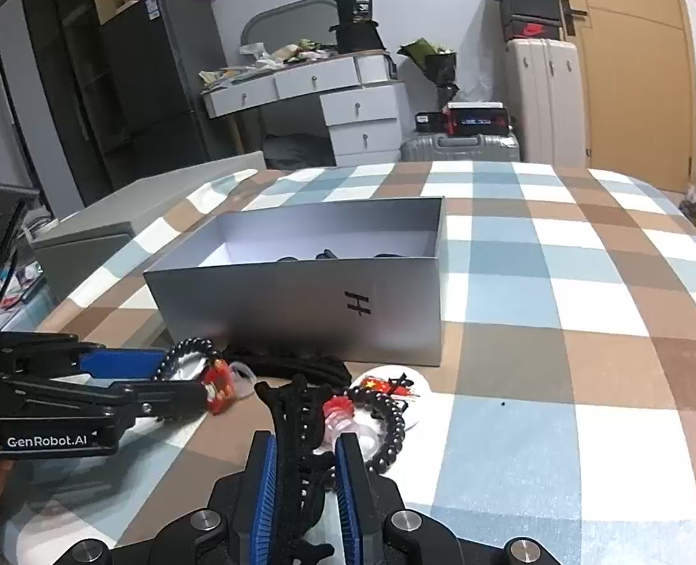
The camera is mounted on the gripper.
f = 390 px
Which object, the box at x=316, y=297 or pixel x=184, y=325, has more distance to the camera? pixel x=184, y=325
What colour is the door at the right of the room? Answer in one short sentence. The door is light yellowish-brown.
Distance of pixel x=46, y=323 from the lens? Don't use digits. thirty-three centimetres
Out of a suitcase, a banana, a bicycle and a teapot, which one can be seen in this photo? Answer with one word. Suitcase
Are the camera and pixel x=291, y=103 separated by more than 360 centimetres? no
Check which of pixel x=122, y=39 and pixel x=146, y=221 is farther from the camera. pixel x=122, y=39
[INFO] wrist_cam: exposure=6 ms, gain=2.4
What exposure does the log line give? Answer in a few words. 6 ms
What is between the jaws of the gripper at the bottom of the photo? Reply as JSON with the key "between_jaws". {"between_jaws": "a black hair accessory"}
